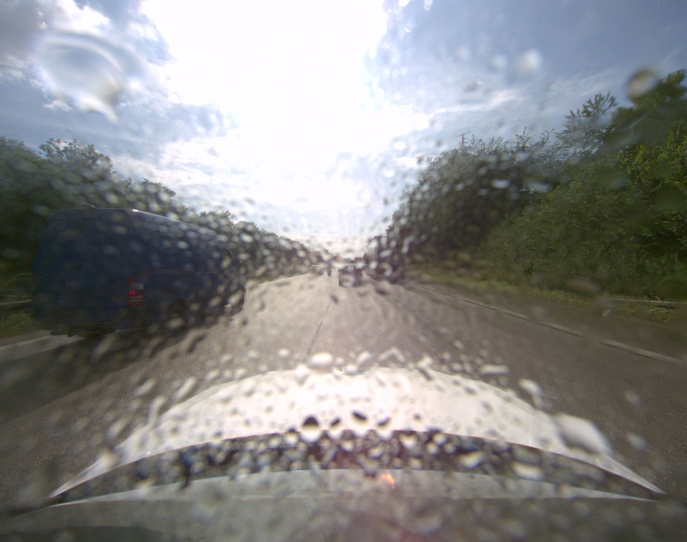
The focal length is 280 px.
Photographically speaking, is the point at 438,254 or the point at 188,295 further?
the point at 438,254

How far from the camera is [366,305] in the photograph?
10.3 metres

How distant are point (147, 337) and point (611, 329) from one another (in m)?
9.60

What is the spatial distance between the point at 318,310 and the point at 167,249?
15.8 feet

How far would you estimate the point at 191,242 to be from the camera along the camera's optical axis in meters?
6.81

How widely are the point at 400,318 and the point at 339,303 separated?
380cm

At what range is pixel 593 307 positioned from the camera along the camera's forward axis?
8.91 m

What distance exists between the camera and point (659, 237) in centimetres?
991

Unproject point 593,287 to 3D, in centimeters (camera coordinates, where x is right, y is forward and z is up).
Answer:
(1108, 1212, -70)

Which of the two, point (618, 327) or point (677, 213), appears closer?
point (618, 327)

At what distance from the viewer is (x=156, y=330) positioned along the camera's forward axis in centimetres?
553

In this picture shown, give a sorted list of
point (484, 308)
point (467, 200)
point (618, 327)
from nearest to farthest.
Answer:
point (618, 327) → point (484, 308) → point (467, 200)

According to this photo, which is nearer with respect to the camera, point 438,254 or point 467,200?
point 467,200

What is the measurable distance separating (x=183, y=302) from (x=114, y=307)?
5.94 ft

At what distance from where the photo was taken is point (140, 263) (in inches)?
200

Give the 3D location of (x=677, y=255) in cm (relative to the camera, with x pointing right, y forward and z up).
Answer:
(1173, 957, 53)

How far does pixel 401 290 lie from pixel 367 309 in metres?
6.72

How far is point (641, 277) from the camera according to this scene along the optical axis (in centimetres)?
1024

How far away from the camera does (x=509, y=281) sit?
60.6 ft

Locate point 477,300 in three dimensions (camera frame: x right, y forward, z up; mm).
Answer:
(5413, 11078, -1173)

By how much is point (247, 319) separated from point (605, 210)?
53.3ft

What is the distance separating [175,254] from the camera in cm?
615

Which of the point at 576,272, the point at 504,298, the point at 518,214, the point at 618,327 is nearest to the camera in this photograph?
the point at 618,327
